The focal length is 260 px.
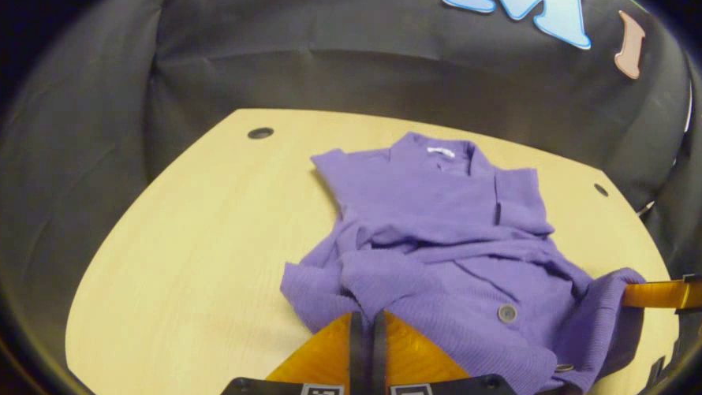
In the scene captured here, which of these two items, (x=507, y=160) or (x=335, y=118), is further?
(x=335, y=118)

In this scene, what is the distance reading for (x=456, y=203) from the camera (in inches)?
13.16

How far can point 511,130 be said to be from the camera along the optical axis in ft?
1.87

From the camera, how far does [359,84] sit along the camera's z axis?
0.57 metres

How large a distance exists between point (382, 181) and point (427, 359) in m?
0.29

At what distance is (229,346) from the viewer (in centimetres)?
19.1

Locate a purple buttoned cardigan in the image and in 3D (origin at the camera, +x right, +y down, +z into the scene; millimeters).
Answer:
(431, 221), at (93, 32, 280)

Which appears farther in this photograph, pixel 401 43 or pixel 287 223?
pixel 401 43

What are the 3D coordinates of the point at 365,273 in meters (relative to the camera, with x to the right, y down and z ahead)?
(0.010, 0.065, 0.180)

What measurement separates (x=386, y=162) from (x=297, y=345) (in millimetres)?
328

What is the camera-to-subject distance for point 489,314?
0.21 m

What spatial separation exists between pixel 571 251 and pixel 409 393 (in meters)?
0.43

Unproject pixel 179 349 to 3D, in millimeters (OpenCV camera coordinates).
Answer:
(-191, 180, 175)

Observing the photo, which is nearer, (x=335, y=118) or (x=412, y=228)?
(x=412, y=228)

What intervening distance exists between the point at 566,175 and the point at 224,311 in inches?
30.75

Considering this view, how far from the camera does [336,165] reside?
376 mm

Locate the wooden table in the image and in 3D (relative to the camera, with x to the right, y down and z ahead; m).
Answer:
(194, 254), at (-0.208, 0.081, 0.278)

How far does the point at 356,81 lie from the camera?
56.6cm

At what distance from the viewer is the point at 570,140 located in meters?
0.53
